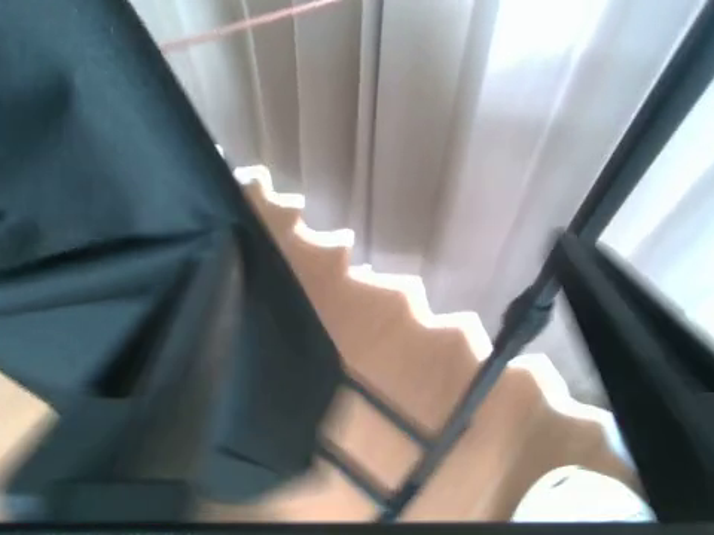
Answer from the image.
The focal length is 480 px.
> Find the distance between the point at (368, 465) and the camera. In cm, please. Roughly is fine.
112 centimetres from the camera.
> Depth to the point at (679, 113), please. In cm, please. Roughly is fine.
Looks like 22 centimetres.
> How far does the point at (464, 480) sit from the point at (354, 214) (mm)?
Roughly 713 millimetres in a straight line.
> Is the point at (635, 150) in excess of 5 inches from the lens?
Yes
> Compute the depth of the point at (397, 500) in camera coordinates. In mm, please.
Roughly 1059 millimetres.
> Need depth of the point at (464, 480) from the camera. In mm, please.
1105 millimetres.
